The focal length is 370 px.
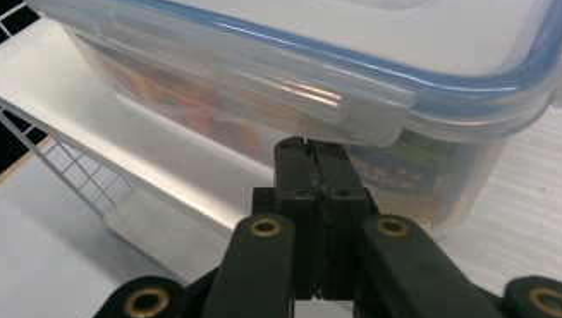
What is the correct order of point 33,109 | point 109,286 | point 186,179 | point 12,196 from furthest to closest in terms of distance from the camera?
1. point 12,196
2. point 109,286
3. point 33,109
4. point 186,179

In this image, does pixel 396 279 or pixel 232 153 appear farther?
pixel 232 153

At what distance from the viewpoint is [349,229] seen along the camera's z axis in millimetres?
75

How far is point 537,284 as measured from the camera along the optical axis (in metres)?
0.056

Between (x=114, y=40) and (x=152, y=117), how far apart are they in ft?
0.185

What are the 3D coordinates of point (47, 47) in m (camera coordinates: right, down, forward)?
(-0.150, -0.072, 0.233)

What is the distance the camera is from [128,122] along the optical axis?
0.178 meters

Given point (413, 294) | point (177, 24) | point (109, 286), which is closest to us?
point (413, 294)

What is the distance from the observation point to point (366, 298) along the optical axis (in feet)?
0.229

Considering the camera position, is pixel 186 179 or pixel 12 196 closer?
pixel 186 179

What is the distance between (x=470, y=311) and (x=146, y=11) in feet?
0.363

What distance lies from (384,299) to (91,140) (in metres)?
0.160

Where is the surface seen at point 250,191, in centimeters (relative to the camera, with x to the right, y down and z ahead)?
(-1.1, 1.2, 13.8)

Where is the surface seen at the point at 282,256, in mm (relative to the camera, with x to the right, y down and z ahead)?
(0, 16, 62)

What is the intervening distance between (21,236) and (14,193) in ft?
0.230

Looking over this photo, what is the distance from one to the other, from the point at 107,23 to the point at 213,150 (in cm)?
6.3

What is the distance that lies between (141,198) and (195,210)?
27.0 cm

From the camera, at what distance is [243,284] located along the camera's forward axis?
0.181 feet

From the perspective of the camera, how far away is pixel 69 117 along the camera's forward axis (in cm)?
18.8

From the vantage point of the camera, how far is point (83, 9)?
0.126m

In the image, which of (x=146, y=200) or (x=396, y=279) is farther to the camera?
(x=146, y=200)

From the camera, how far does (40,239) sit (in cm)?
39.0

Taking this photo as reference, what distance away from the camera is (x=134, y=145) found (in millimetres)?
167
